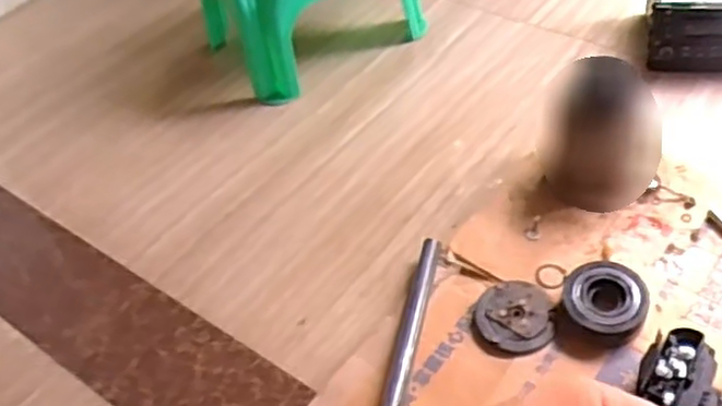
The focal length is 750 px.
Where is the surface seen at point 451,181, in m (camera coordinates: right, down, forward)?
(0.142, -0.033, 1.161)

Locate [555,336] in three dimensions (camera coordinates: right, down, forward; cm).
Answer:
(24.3, 16.7, 92.3)

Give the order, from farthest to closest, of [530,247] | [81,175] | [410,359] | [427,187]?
1. [81,175]
2. [427,187]
3. [530,247]
4. [410,359]

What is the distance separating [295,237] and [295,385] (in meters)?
0.262

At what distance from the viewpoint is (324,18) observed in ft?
5.177

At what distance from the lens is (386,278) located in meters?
1.053

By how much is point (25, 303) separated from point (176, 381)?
12.53 inches

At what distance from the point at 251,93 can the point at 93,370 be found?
613 mm

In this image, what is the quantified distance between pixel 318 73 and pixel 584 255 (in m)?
0.668

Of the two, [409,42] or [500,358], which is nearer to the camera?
[500,358]

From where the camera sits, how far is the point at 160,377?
101.0cm

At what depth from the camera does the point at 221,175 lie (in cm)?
126.2

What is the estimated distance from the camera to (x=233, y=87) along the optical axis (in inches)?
57.77

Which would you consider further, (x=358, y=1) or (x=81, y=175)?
(x=358, y=1)

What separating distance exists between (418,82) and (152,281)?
1.924 feet

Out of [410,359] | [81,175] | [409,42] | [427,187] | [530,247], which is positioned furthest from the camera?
[409,42]

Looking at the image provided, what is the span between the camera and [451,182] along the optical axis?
3.802 feet

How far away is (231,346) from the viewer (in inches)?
40.62

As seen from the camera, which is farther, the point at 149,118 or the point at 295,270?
the point at 149,118

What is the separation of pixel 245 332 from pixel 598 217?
51.8cm

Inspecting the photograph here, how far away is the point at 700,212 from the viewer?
1.025m

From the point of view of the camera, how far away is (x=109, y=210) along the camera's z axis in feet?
4.159

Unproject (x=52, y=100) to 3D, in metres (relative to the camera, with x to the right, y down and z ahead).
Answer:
(-0.611, -0.205, 1.560)
